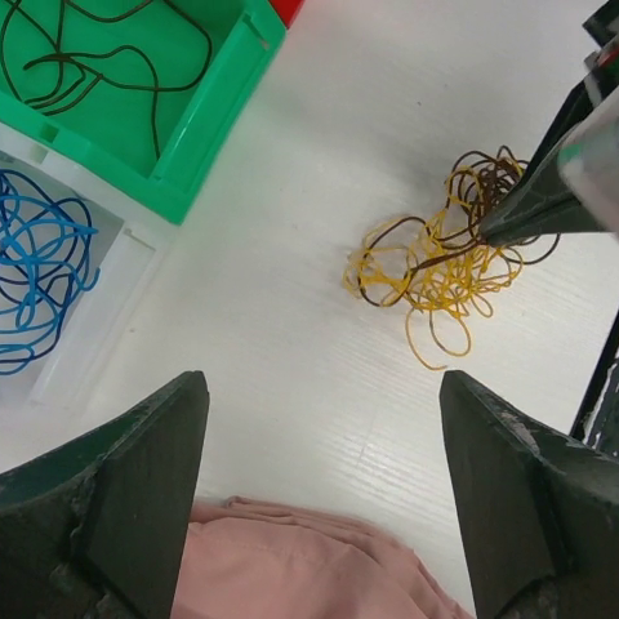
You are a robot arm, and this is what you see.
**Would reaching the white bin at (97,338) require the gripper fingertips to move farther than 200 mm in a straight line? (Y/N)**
N

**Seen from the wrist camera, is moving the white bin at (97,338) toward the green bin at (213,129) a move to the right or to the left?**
Right

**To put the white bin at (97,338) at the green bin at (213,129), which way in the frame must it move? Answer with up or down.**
Up

